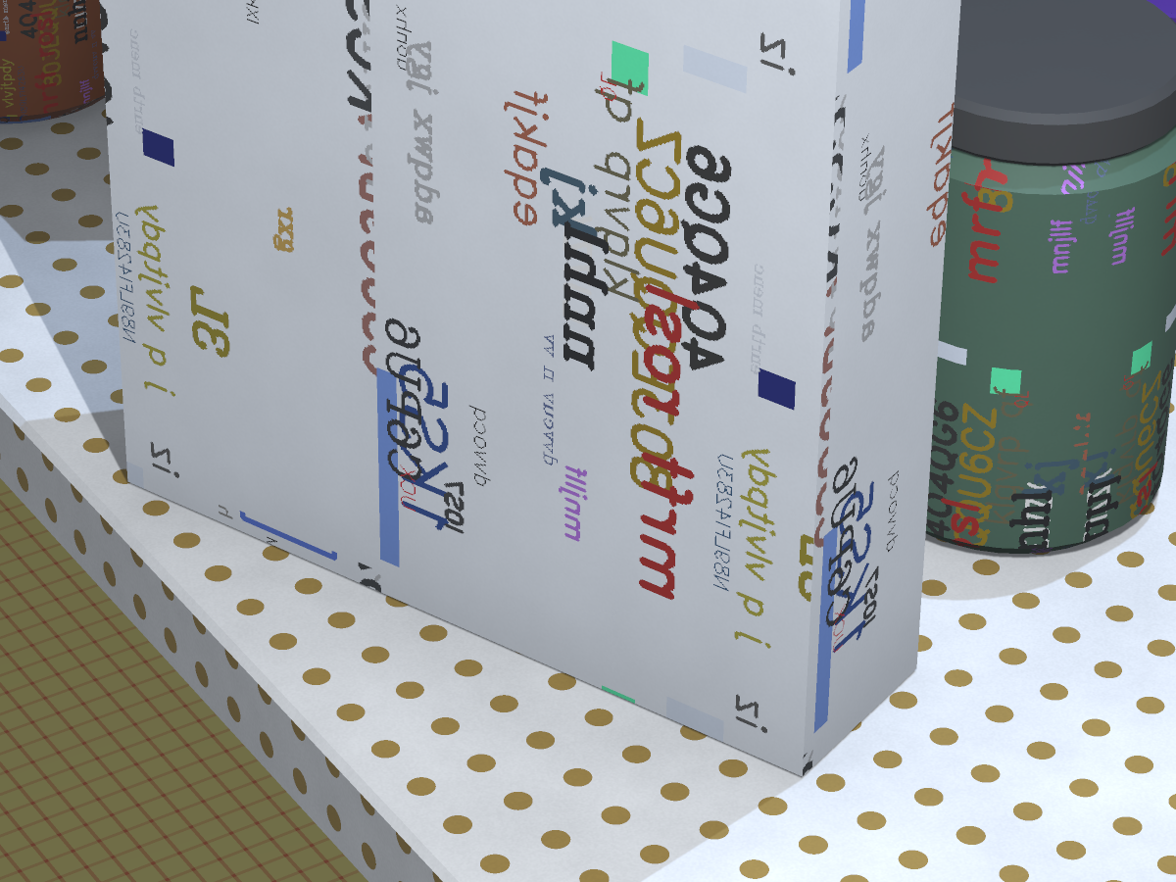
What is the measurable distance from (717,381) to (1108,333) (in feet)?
0.436

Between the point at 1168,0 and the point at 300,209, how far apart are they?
0.408 meters

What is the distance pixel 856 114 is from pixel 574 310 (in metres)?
0.102

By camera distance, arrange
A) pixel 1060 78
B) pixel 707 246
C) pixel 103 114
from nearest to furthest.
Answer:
pixel 707 246 < pixel 1060 78 < pixel 103 114

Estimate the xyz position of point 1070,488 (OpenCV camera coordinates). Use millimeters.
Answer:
(125, 12, 1157)

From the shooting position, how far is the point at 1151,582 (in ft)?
3.819

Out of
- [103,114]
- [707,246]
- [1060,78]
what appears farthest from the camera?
[103,114]

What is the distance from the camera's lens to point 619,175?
1.035m

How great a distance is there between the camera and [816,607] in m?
1.068

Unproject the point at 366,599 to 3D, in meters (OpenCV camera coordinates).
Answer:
(-0.057, 0.041, 1.154)

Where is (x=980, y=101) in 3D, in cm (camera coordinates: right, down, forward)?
(9.7, -8.4, 110.1)

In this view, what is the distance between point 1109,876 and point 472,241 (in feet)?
0.707

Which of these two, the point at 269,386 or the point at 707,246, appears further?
the point at 269,386

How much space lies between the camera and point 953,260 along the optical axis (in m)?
1.122

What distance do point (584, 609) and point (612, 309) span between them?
0.092 metres

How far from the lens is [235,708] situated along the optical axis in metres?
1.146

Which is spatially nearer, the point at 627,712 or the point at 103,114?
the point at 627,712

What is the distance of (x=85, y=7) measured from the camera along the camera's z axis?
133.2 cm

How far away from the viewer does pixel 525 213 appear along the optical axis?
1059 millimetres

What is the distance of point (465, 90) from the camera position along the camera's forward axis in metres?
1.051

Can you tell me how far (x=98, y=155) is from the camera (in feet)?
4.381

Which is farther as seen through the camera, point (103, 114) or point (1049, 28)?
point (103, 114)

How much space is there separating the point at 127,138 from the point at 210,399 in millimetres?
74
